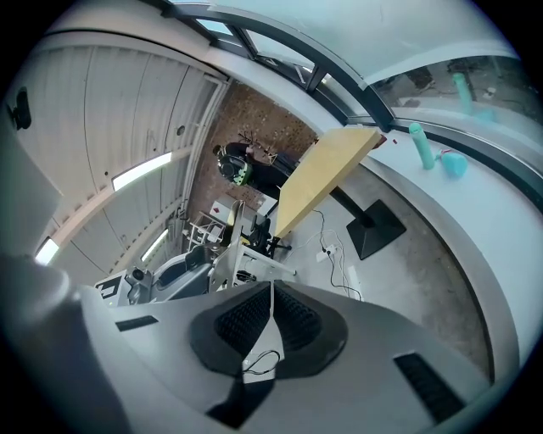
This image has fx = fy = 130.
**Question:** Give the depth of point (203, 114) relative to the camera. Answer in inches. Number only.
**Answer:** 96.4

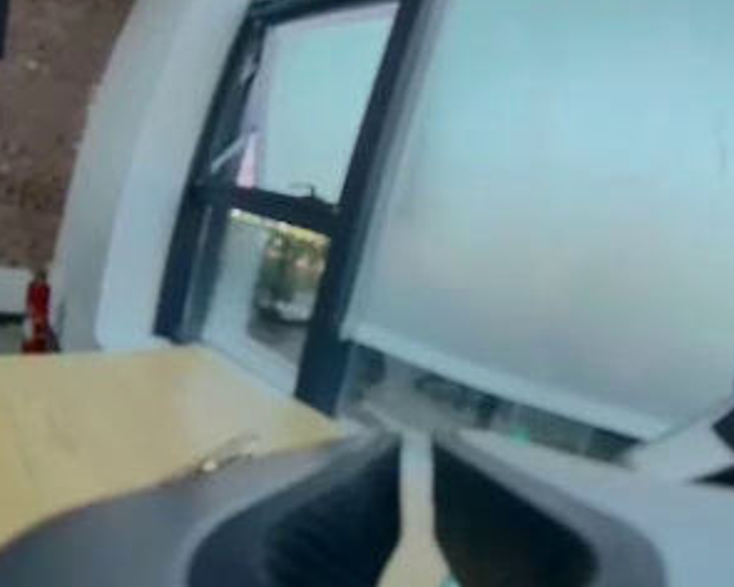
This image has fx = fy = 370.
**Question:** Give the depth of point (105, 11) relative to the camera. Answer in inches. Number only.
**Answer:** 70.0

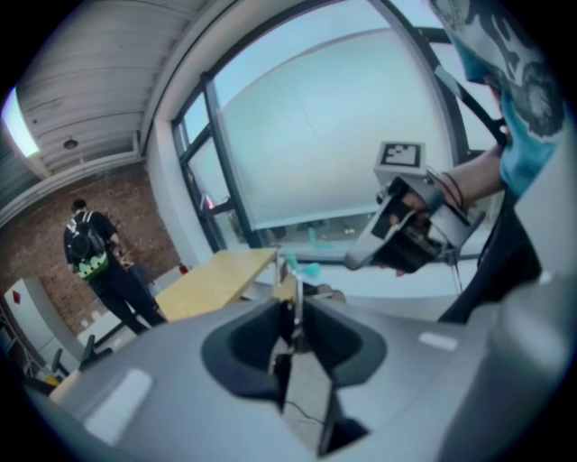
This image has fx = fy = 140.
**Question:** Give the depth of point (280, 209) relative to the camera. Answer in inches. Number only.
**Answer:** 46.6

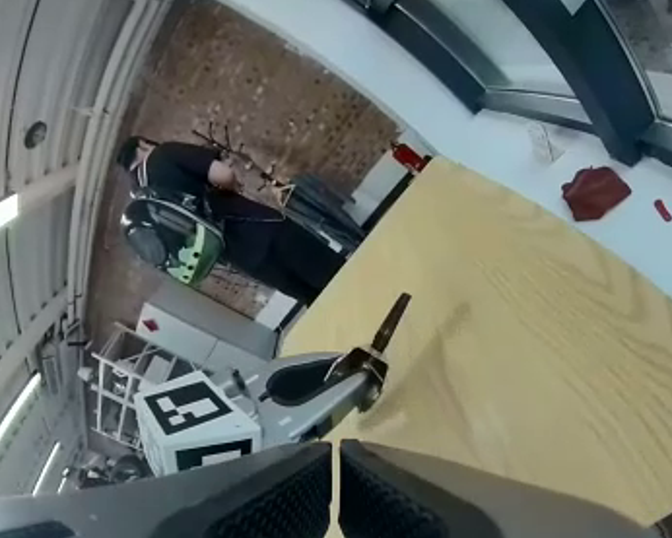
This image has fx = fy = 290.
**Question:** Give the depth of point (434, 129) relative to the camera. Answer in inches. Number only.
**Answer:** 55.1

